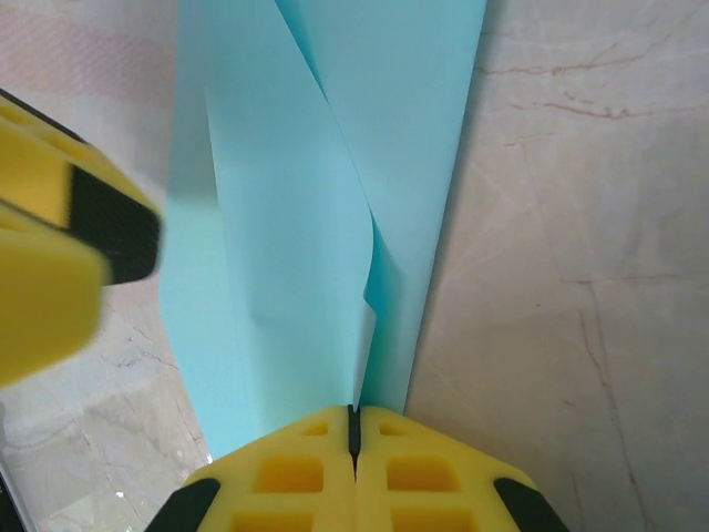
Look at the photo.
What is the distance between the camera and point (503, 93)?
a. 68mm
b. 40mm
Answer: a
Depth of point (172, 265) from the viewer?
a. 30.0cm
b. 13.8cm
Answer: b
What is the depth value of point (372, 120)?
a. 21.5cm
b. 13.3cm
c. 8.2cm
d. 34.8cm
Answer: c
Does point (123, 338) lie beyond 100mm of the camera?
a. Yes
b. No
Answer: a
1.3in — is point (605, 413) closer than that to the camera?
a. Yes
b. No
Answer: b
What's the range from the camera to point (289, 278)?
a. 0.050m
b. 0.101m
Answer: b
